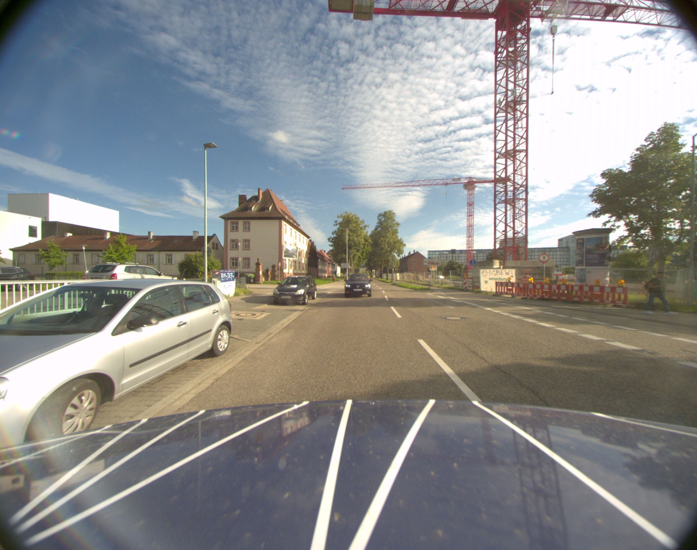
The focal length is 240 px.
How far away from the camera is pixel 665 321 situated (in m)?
8.55

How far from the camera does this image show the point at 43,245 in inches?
1871

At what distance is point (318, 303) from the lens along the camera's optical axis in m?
13.9

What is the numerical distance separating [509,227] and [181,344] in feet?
86.1

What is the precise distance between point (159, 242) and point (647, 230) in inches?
2452

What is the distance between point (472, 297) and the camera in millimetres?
16769

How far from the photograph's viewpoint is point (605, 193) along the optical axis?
13.3m

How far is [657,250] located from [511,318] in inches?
488

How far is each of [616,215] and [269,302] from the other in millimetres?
18936

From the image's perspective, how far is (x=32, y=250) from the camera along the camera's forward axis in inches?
1835

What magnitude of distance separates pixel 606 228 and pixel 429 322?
43.8 ft

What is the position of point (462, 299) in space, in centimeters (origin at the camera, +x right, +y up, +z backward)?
(689, -134, -1500)

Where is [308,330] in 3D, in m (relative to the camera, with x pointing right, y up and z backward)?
(-1.27, -1.60, -7.41)

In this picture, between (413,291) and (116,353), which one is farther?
(413,291)

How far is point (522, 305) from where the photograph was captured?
41.0ft

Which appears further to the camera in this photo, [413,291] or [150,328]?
[413,291]

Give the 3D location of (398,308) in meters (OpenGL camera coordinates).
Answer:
(2.24, -1.39, -11.16)

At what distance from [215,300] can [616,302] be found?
718 inches

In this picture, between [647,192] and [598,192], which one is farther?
[598,192]

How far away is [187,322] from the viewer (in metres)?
3.72

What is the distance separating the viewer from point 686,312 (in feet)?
36.3

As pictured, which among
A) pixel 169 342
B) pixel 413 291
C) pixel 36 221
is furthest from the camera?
pixel 36 221

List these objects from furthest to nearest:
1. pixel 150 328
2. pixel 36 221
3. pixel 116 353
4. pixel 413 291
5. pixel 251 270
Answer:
pixel 36 221 > pixel 251 270 > pixel 413 291 > pixel 150 328 > pixel 116 353
